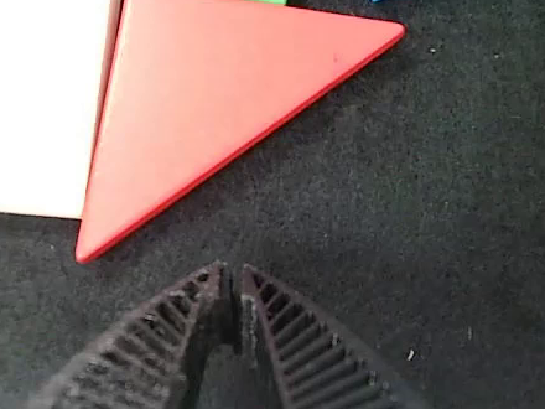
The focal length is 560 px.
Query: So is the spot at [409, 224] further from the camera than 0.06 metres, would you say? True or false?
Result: True.
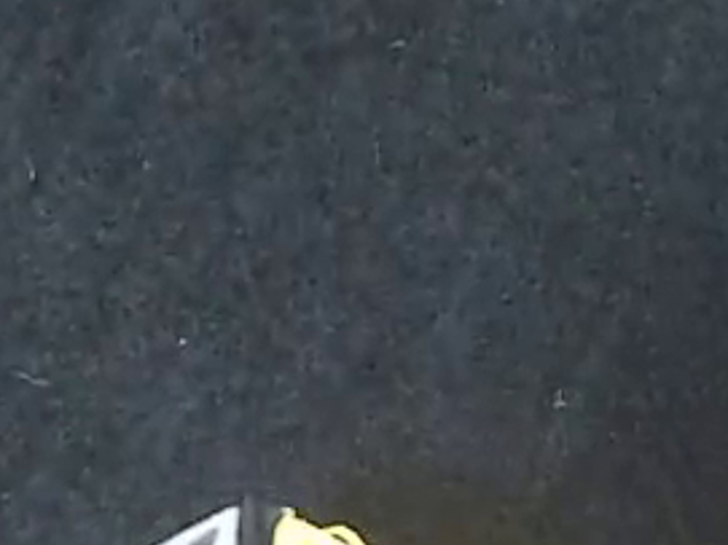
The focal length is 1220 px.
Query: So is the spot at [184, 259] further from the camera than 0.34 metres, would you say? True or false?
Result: False.
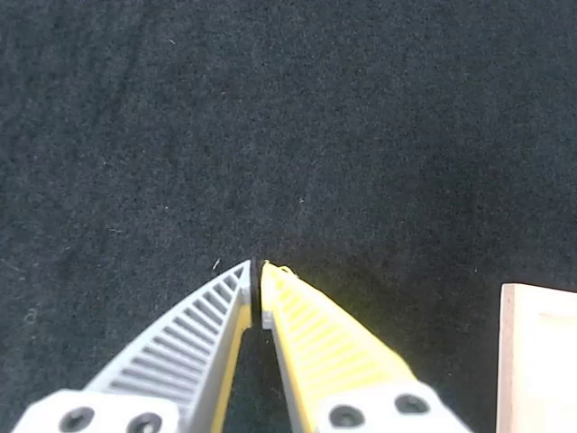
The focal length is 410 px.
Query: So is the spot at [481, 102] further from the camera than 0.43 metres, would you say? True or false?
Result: False.
